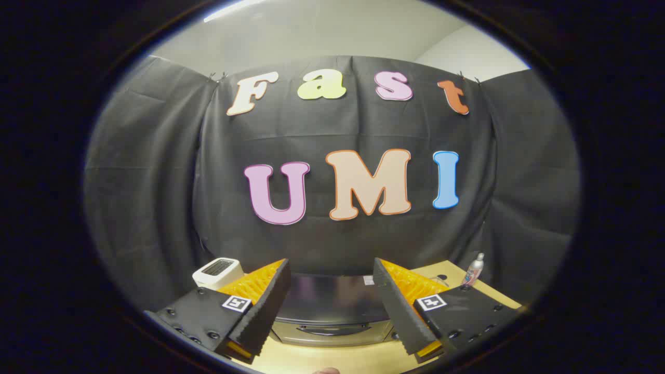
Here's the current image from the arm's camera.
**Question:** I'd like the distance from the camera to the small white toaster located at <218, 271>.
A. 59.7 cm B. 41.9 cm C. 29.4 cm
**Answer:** B. 41.9 cm

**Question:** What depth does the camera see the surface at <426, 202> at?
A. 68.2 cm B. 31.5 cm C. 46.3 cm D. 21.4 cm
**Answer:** A. 68.2 cm

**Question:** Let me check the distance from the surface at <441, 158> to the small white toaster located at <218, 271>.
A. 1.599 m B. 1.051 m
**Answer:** B. 1.051 m

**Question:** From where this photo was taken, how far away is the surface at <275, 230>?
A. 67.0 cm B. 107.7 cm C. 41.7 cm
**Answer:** A. 67.0 cm

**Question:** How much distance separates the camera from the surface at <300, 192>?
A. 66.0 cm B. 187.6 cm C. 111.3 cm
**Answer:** A. 66.0 cm

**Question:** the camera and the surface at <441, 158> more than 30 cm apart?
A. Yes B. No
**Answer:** A. Yes

